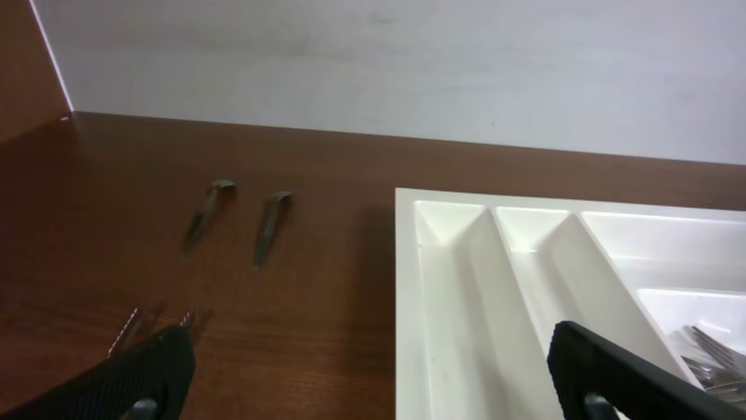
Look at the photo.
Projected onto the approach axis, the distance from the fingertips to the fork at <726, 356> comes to 13.7 cm.
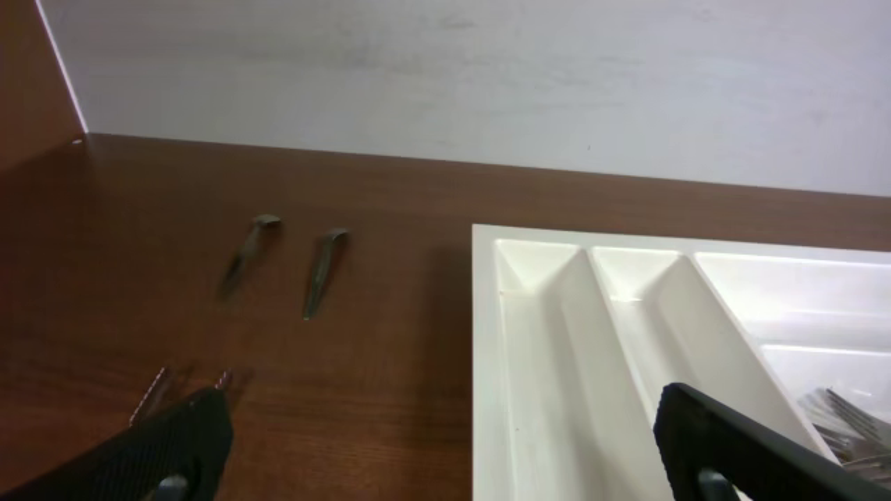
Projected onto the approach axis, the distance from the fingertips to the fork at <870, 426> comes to 13.6 cm.
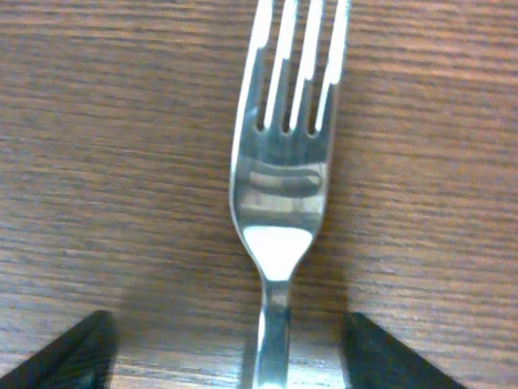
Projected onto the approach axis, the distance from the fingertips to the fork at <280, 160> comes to 1.9 cm.
